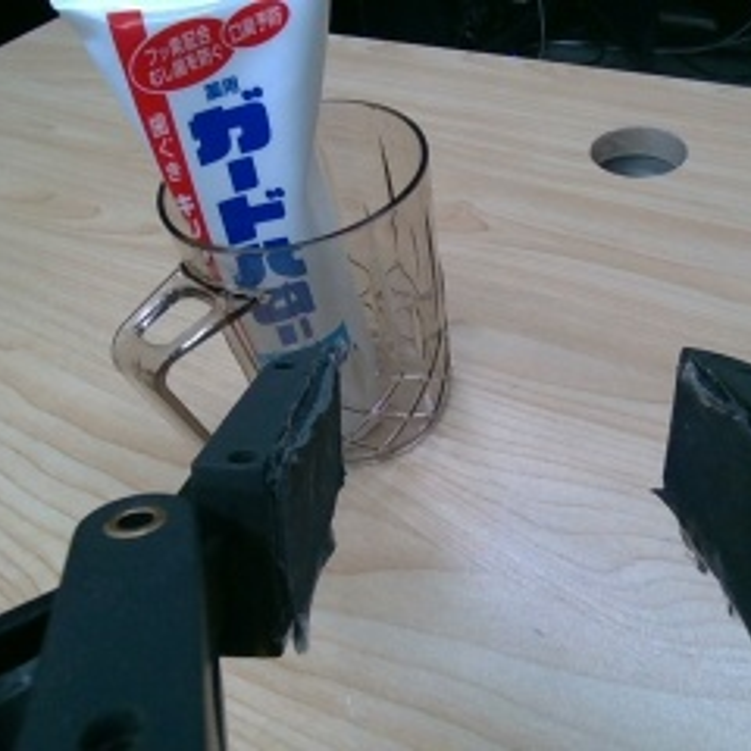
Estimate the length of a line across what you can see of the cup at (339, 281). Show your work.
True span ≈ 7.9 cm
Opposite edges: (164, 281), (442, 281)
Apparent span = 442 − 164 = 278 px
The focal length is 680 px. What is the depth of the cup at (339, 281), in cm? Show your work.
Depth = focal length × true span / apparent span = 680 × 7.9 / 278 = 19.3 cm
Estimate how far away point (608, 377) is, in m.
0.258
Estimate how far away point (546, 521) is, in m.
0.221
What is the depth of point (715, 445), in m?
0.090
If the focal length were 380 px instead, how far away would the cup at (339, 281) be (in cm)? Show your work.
Depth = focal length × true span / apparent span = 380 × 7.9 / 278 = 10.8 cm
